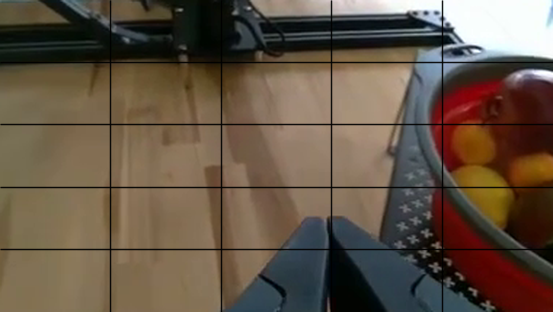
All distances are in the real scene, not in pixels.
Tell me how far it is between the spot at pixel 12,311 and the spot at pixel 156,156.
about 205 mm
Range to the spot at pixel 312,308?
about 64 mm
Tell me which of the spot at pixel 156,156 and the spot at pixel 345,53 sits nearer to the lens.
the spot at pixel 156,156
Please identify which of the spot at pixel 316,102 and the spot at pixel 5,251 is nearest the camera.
the spot at pixel 5,251
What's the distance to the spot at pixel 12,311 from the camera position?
about 387 mm
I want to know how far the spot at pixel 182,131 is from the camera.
about 557 mm
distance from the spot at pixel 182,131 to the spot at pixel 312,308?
about 509 mm
